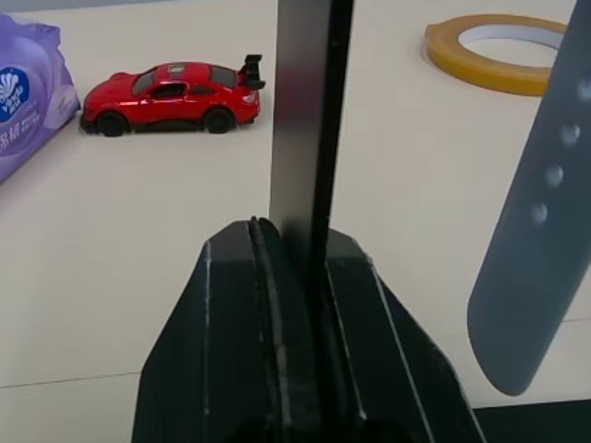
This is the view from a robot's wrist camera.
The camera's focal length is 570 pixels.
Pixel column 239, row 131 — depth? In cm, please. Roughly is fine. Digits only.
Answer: 31
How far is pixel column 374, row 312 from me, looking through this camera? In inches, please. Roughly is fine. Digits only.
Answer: 3
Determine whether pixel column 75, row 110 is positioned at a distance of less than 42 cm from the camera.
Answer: yes
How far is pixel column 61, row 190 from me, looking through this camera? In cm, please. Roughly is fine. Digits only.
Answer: 26
